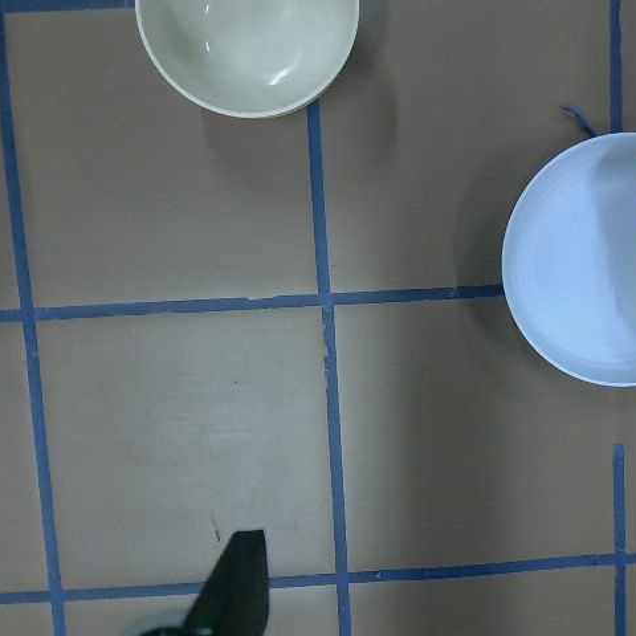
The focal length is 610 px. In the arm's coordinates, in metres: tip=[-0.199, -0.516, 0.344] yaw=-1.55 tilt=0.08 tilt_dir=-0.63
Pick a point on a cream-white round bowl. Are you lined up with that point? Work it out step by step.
Cream-white round bowl: pixel (245, 58)
Spot straight below the gripper: (401, 368)
Offset right in the picture ≈ -0.118 m
Offset up in the picture ≈ 0.248 m
Picture right, in the arm's axes = (cos(yaw), sin(yaw)) = (cos(-1.55), sin(-1.55)) = (0.021, -1.000)
Picture up, in the arm's axes = (-sin(yaw), cos(yaw)) = (1.000, 0.021)
Move = offset right · picture right + offset up · picture up = -0.118 · (0.021, -1.000) + 0.248 · (1.000, 0.021) = (0.246, 0.123) m
Goal = tip + move = (-0.199, -0.516) + (0.246, 0.123) = (0.047, -0.393) m
Distance to move = √(0.246² + 0.123²) = 0.275 m
Lined up (within 0.02 m)? 0.275 ≥ 0.02, so no
